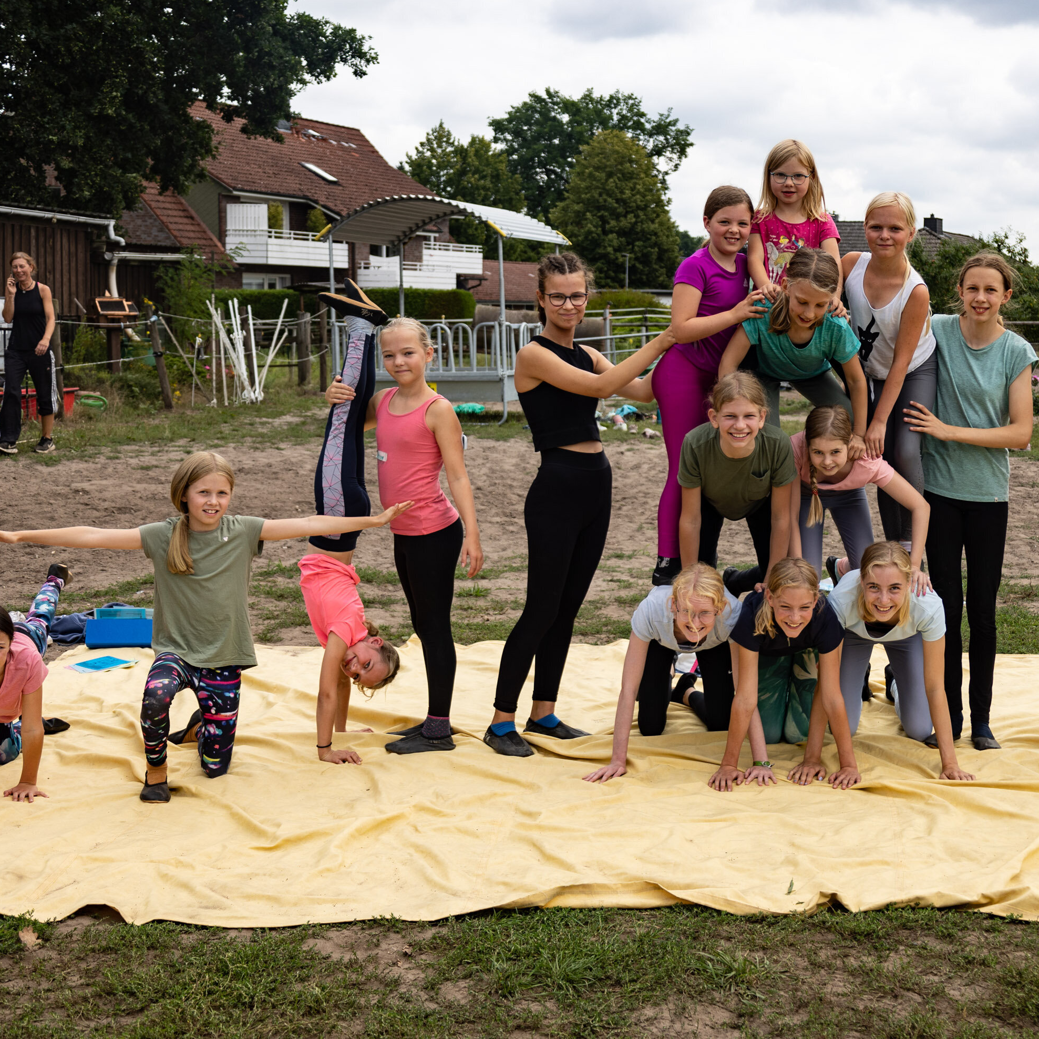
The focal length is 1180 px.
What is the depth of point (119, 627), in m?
6.297
